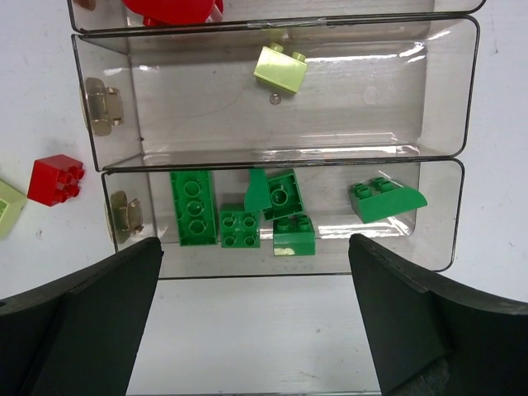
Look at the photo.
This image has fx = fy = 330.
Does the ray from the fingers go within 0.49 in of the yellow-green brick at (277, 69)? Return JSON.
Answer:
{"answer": false}
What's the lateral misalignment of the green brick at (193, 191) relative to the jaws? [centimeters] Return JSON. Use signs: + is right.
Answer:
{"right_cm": -5.2}
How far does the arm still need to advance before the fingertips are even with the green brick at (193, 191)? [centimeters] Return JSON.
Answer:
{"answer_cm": 9.1}
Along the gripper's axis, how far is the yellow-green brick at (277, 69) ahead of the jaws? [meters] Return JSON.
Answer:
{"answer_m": 0.118}
